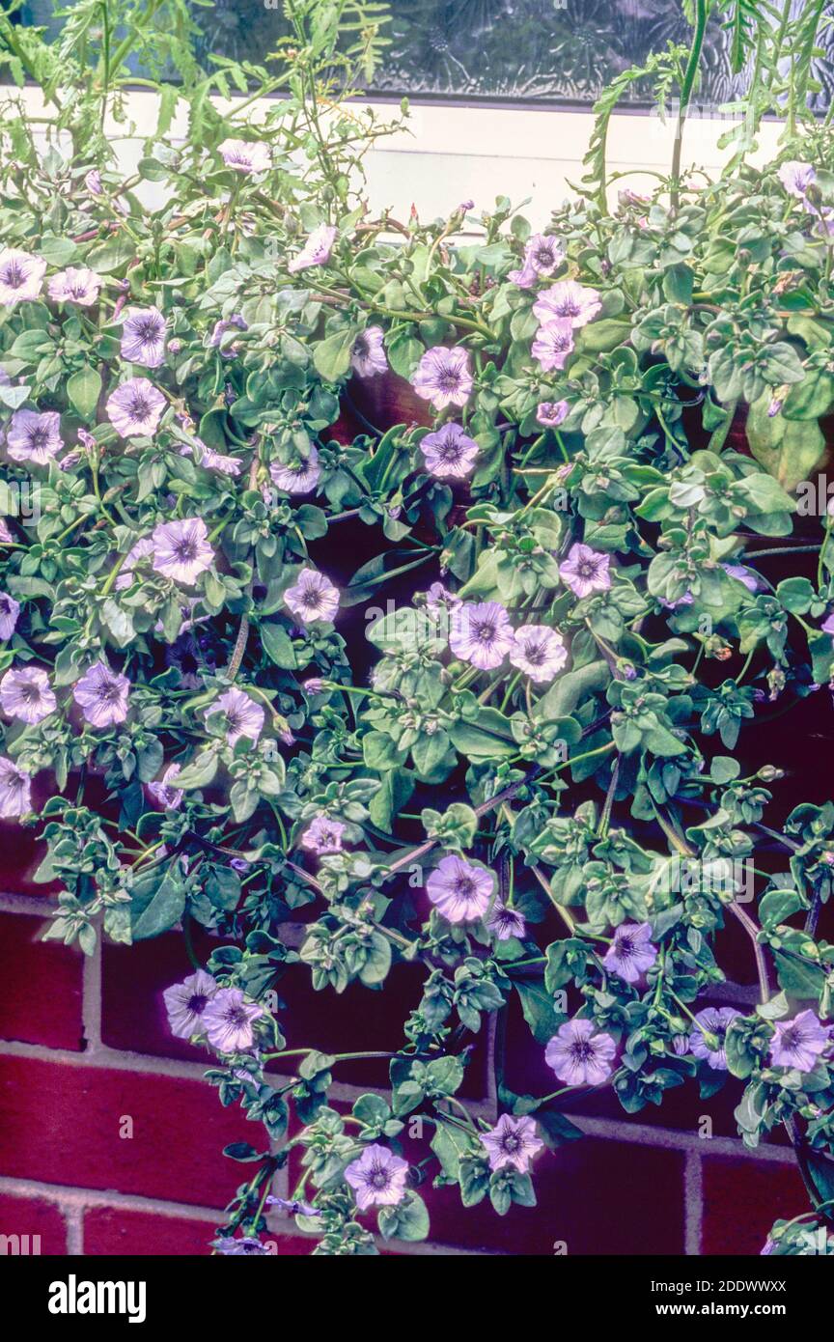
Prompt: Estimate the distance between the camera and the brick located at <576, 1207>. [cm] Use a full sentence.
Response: The brick located at <576, 1207> lies at roughly 89.5cm from the camera.

